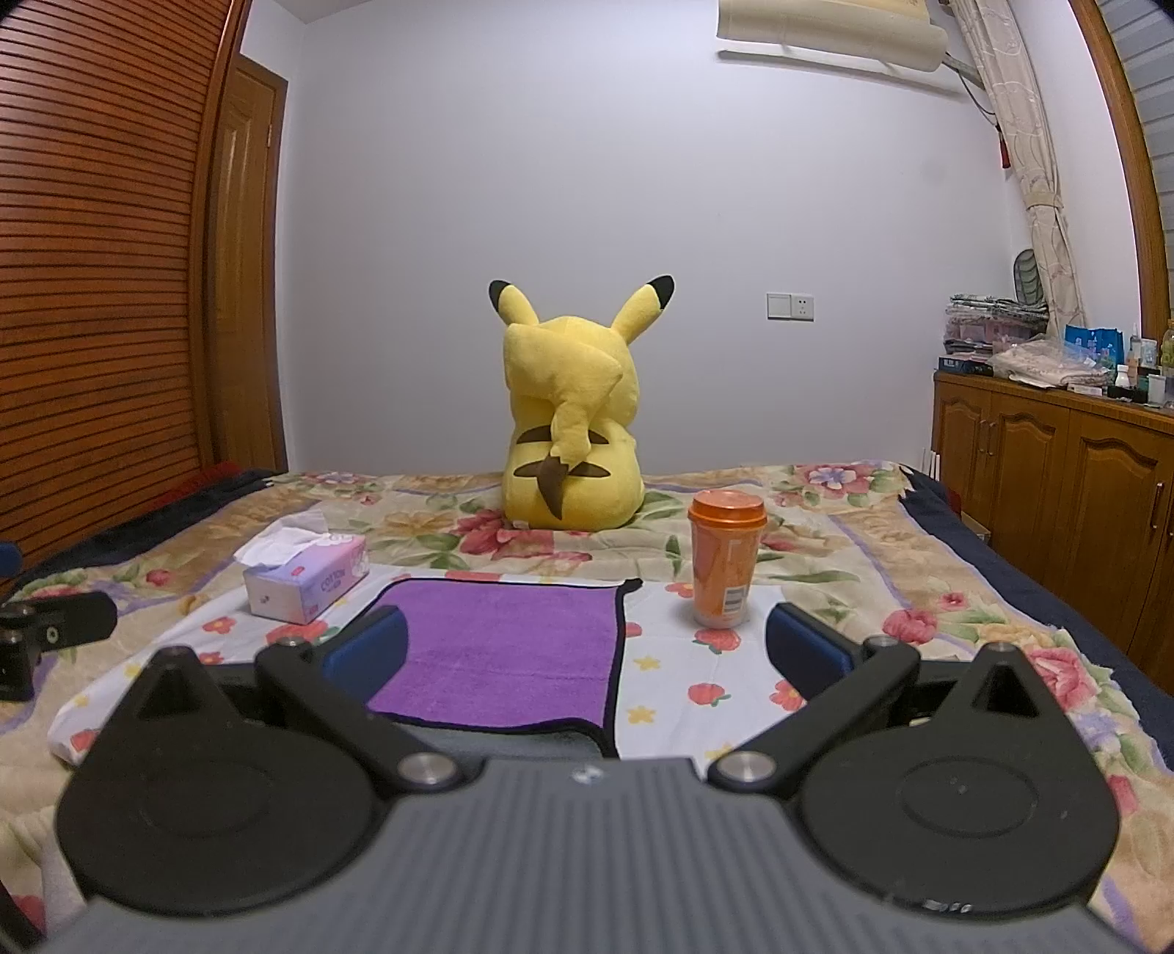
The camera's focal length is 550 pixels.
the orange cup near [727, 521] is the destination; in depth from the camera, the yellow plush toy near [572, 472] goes closer
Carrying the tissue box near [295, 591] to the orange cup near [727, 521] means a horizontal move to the right in the frame.
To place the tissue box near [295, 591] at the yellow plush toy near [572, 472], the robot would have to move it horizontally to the right in the image.
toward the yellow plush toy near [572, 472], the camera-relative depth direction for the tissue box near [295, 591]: farther
